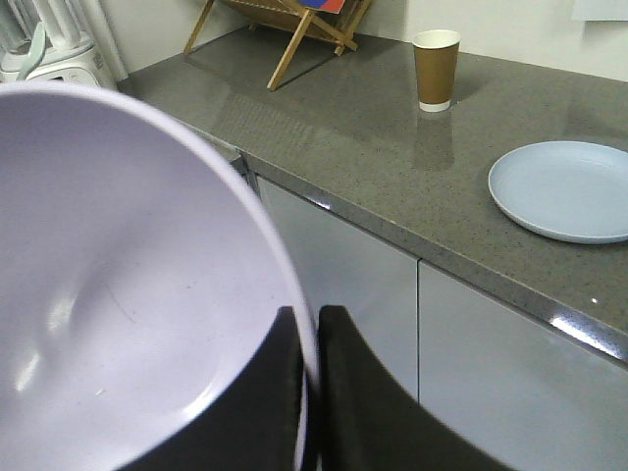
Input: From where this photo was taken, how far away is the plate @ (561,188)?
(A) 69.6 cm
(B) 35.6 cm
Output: A
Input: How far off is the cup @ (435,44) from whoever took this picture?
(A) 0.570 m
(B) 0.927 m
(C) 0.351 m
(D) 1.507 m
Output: B
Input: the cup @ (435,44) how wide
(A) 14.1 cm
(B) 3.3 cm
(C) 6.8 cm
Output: C
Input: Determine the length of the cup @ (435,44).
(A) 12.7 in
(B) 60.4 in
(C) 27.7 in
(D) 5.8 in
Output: D
